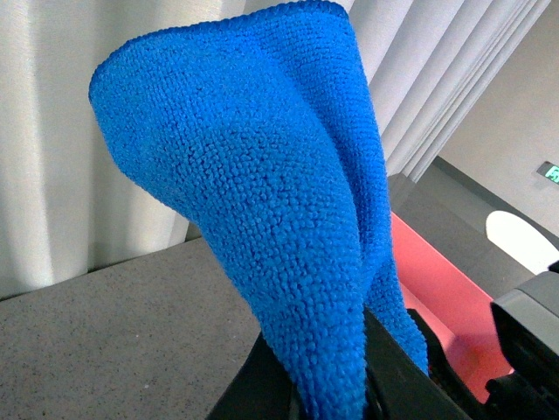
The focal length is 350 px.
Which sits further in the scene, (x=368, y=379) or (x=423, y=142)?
(x=423, y=142)

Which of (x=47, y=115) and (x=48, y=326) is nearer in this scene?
(x=47, y=115)

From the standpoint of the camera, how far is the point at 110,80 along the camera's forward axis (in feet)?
0.32

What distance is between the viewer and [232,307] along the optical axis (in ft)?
1.75

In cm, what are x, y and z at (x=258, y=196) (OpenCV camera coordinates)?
(-0.4, -0.4, 7.3)

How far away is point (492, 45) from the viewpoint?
0.84 m

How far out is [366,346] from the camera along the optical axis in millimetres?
71

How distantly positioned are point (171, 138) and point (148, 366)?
41.3 cm

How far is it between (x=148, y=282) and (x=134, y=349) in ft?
0.36

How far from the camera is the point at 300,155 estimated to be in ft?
0.27

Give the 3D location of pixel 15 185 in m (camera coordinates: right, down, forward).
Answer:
(-0.264, -0.030, 0.346)

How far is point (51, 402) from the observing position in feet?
1.18

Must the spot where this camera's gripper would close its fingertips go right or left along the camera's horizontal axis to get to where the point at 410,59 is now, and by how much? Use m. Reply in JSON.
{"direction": "right", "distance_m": 0.242}

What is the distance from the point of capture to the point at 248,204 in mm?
74

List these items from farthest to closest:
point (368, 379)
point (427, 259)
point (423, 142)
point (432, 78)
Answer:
point (423, 142) > point (432, 78) > point (427, 259) > point (368, 379)

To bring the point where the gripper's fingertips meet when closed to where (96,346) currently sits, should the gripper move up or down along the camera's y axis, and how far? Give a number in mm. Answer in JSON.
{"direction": "down", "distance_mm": 138}

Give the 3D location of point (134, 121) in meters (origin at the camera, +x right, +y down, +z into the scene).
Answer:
(-0.039, -0.026, 0.095)

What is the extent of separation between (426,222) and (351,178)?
0.91m

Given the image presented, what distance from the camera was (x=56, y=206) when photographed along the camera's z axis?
37.1 cm

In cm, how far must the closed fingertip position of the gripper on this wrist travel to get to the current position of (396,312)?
3.4

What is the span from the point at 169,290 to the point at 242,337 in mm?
128

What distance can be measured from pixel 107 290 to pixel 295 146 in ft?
1.58

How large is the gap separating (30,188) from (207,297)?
0.28m

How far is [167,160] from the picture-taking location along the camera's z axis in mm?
87

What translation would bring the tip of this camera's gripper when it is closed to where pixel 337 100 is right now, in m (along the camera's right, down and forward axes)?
(0.010, -0.058, 0.011)

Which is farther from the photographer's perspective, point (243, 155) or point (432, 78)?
point (432, 78)

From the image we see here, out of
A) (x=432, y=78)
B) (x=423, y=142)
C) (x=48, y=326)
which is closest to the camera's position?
(x=48, y=326)
